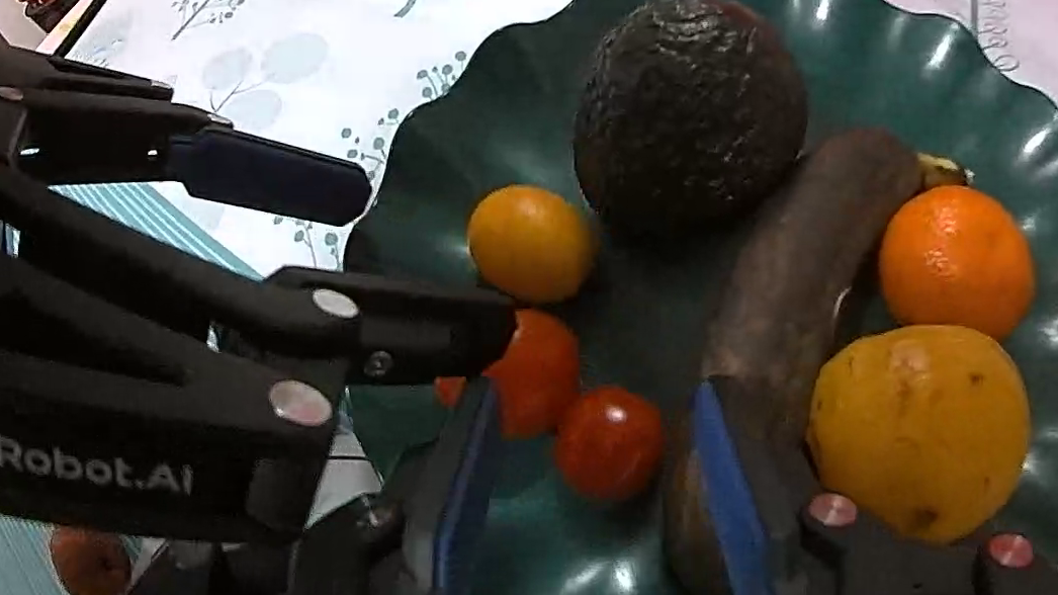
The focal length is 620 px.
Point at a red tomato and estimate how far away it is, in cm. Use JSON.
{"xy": [609, 441], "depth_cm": 13.6}
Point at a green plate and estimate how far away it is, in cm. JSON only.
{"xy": [576, 578], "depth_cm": 13.2}
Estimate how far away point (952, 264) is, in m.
0.135
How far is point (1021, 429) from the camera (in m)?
0.105
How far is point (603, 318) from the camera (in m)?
0.175
